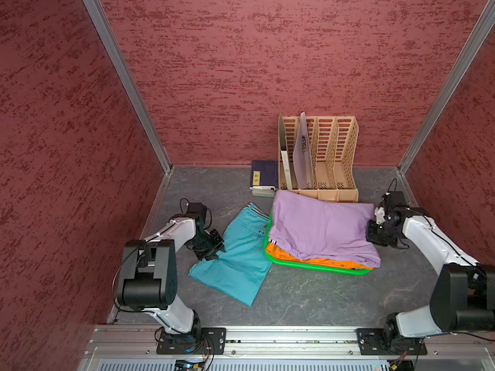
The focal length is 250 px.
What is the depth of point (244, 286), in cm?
84.3
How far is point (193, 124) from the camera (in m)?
1.084
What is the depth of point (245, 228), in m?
0.977
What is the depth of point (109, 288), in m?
0.840
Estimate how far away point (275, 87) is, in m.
0.943
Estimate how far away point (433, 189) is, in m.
1.052
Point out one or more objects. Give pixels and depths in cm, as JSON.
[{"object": "white booklet in organizer", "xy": [286, 168], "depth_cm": 92.6}, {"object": "dark blue book", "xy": [265, 171], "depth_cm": 121.8}, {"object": "aluminium front rail", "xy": [463, 360], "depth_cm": 77.3}]
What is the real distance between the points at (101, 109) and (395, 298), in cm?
116.1
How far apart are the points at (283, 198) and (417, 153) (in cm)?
71.2
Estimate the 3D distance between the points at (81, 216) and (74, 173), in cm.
12.7
